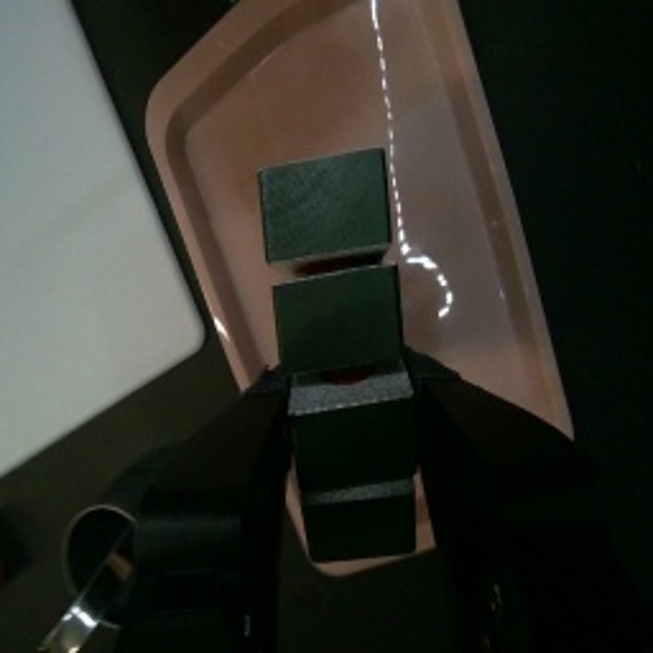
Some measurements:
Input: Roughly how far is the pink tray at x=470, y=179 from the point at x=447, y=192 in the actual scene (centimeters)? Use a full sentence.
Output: distance from the pink tray at x=470, y=179 to the point at x=447, y=192 is roughly 1.2cm
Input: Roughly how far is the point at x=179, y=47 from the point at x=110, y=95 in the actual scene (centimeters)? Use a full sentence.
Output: distance from the point at x=179, y=47 to the point at x=110, y=95 is roughly 4.1cm
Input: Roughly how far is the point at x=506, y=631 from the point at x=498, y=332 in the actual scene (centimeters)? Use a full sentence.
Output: distance from the point at x=506, y=631 to the point at x=498, y=332 is roughly 14.7cm
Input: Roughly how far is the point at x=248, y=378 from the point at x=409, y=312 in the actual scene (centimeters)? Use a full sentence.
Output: distance from the point at x=248, y=378 to the point at x=409, y=312 is roughly 9.0cm
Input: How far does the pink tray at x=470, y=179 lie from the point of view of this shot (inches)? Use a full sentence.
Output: The camera is separated from the pink tray at x=470, y=179 by 7.6in.
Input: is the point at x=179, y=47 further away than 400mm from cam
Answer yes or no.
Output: no
